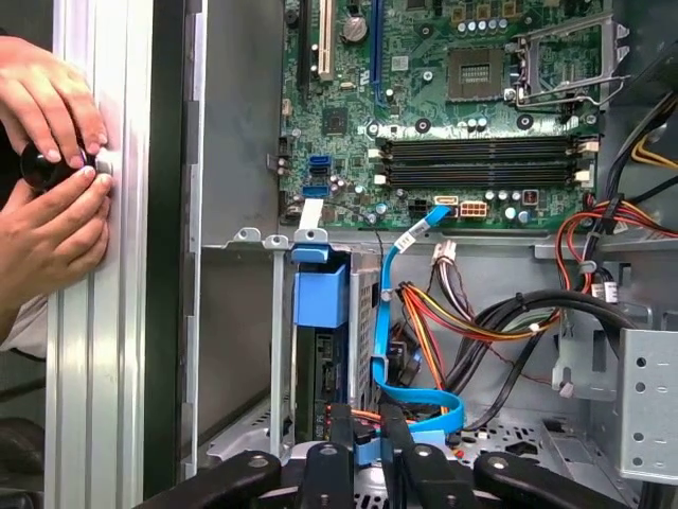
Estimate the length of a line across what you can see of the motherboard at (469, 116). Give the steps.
True span: about 24.2 cm
Endpoints: (282, 116), (599, 116)
Apparent span = 599 - 282 = 317 px
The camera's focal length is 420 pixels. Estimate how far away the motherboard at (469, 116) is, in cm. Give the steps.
Depth = focal length * true span / apparent span = 420 * 24.2 / 317 = 32.1 cm
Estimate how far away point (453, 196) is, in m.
0.315
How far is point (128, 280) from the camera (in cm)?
41.9
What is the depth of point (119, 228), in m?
0.422
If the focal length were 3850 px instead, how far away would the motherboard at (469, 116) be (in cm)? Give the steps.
Depth = focal length * true span / apparent span = 3850 * 24.2 / 317 = 293.9 cm
